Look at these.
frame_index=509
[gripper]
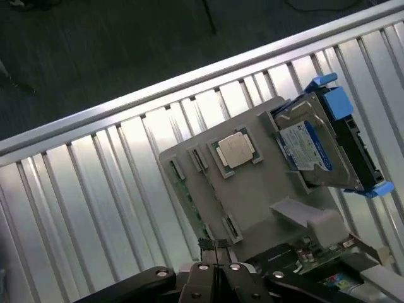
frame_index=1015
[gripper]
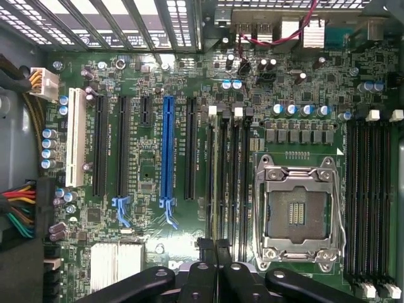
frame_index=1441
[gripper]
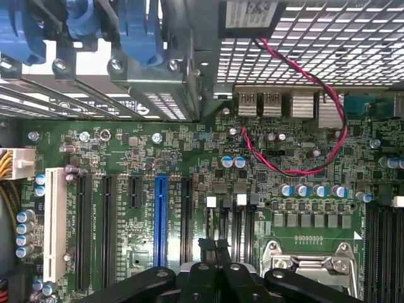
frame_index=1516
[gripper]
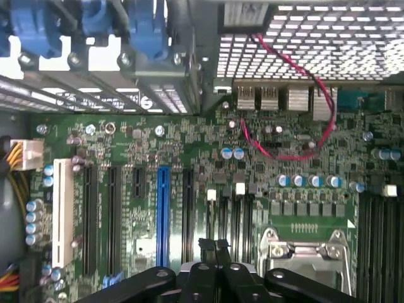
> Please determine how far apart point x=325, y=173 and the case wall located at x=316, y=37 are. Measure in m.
0.128m.
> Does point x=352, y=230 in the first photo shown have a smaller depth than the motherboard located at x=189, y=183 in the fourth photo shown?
No.
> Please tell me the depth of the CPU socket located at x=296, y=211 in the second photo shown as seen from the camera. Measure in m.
0.219m.
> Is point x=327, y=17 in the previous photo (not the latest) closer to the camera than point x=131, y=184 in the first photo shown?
Yes.
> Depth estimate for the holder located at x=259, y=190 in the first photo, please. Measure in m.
0.367m.
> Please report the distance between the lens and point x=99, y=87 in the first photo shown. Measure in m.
1.209m.
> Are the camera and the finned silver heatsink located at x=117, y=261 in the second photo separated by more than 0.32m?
No.
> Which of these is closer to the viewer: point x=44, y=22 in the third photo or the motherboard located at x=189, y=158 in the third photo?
Point x=44, y=22 in the third photo.
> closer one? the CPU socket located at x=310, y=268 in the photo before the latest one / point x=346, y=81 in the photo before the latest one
Point x=346, y=81 in the photo before the latest one.
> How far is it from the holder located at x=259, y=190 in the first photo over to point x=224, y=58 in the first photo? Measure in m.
1.020m.
